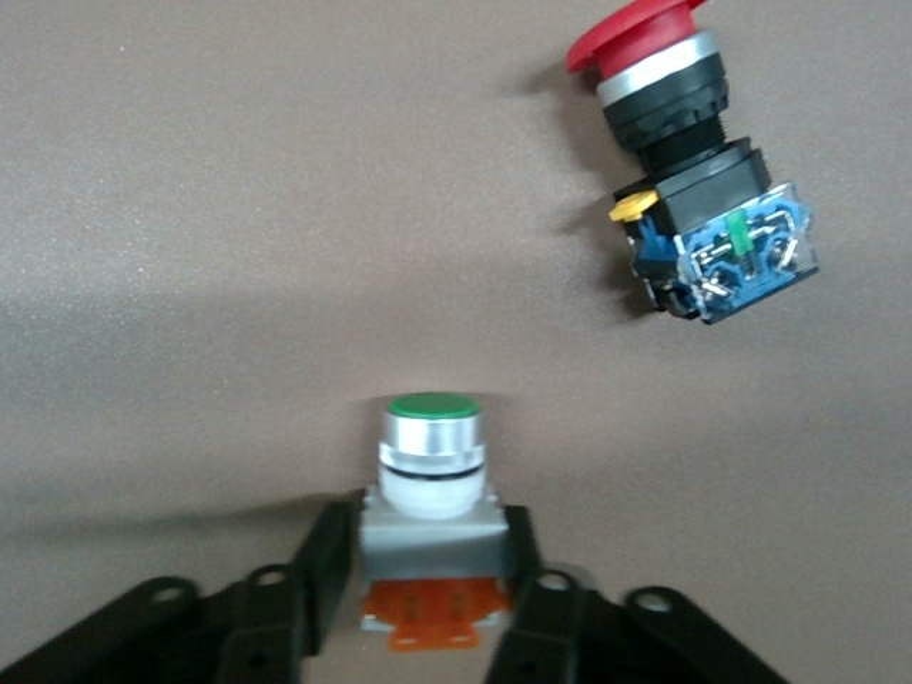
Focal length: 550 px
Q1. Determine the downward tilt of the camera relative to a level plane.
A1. 82°

